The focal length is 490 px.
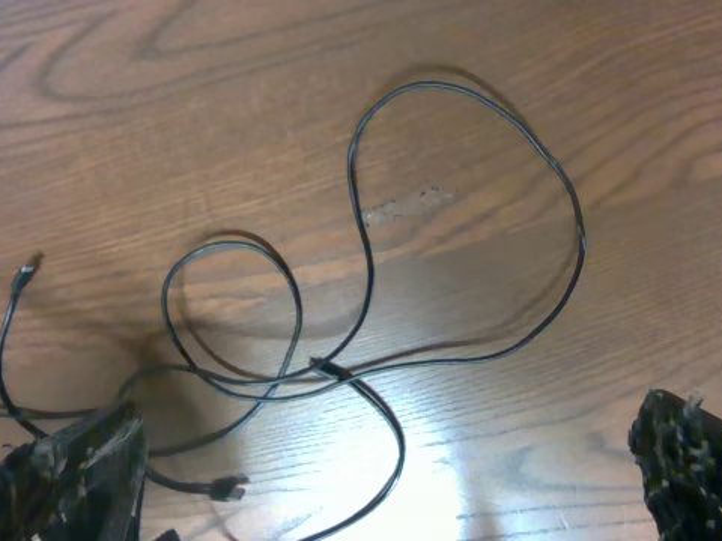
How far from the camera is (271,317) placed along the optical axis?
0.44 m

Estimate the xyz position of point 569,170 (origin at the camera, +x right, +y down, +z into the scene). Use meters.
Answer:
(0.171, -0.082, 0.393)

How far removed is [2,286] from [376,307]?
362 mm

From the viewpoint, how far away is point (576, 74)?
0.39 m

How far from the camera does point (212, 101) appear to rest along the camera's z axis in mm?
436

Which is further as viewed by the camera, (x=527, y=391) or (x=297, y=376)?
(x=297, y=376)

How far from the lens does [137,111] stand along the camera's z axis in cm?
44.7

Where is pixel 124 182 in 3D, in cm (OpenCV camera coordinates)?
(-21.6, -8.1, 45.3)

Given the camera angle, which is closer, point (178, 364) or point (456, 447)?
point (456, 447)

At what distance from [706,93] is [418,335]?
30.2cm

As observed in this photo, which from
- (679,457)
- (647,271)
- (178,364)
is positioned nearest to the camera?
(679,457)

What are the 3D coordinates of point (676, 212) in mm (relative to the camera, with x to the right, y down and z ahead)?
(255, -47, 382)

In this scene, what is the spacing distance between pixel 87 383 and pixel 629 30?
1.864ft

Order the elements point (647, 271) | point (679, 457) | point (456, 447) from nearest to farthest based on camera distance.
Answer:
1. point (679, 457)
2. point (647, 271)
3. point (456, 447)

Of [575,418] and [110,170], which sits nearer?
[575,418]

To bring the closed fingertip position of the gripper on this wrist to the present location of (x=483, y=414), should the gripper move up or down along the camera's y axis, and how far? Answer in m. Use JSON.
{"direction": "down", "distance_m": 0.089}

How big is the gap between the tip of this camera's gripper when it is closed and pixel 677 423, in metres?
0.05

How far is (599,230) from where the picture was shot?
1.287 ft

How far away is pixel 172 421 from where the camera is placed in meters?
0.46

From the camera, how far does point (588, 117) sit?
38.9 centimetres

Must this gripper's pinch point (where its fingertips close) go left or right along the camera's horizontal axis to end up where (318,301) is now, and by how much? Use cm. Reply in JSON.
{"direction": "left", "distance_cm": 4.0}

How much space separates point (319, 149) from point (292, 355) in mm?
183

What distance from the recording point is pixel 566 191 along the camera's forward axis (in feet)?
1.29

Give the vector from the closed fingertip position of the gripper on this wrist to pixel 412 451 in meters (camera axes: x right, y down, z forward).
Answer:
(0.042, 0.124, 0.331)

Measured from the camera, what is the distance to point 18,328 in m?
0.48

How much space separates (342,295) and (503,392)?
0.16 meters

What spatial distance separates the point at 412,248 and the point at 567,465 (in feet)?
0.74
